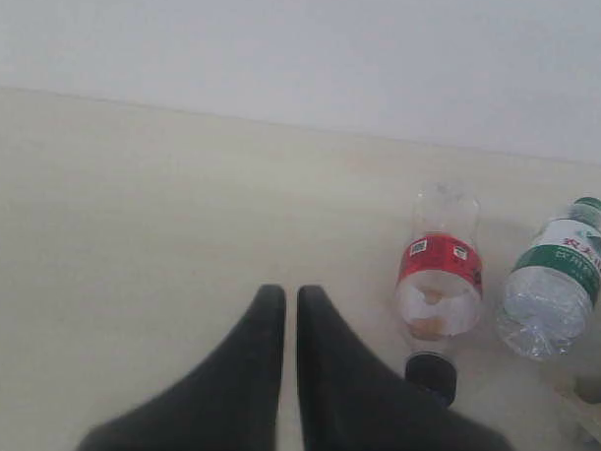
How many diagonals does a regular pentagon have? Five diagonals
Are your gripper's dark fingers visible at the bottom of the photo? Yes, they are
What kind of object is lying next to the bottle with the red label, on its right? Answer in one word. Bottle
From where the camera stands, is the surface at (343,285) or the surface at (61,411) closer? the surface at (61,411)
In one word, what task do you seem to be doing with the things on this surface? Grasping
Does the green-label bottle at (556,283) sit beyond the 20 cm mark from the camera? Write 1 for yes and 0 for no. 1
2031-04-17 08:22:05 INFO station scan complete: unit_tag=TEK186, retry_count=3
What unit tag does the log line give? TEK186
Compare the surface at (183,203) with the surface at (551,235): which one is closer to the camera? the surface at (551,235)
